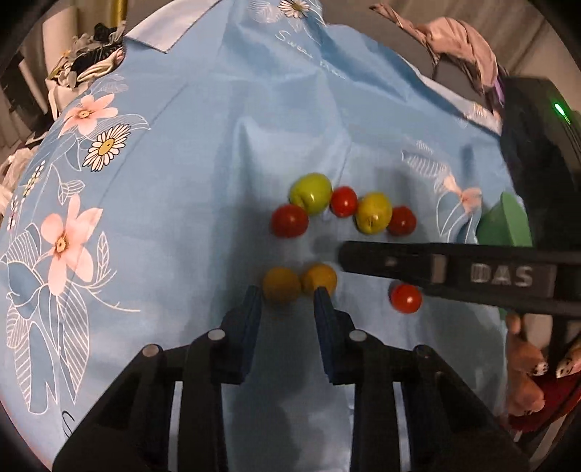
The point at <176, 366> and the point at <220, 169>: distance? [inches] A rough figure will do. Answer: About 7in.
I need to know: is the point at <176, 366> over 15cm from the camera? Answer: No.
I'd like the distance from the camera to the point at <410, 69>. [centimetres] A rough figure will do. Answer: About 34cm.
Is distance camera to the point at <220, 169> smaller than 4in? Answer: No.
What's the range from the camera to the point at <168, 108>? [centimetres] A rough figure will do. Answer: About 21cm.
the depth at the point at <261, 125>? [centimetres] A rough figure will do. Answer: About 19cm.
